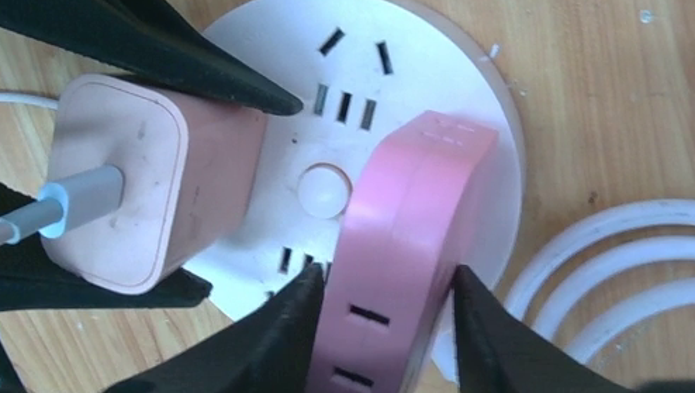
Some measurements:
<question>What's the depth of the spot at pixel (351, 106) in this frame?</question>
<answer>15.1 centimeters</answer>
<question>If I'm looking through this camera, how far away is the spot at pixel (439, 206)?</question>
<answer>9.6 centimeters</answer>
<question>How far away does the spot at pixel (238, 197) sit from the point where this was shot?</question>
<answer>15.5 centimeters</answer>
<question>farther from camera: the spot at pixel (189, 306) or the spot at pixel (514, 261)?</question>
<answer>the spot at pixel (514, 261)</answer>
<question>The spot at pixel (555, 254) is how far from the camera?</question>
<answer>17.4 centimeters</answer>
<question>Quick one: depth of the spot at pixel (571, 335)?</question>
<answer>18.8 centimeters</answer>
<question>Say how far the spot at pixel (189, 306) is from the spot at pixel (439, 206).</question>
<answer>7.9 centimeters</answer>
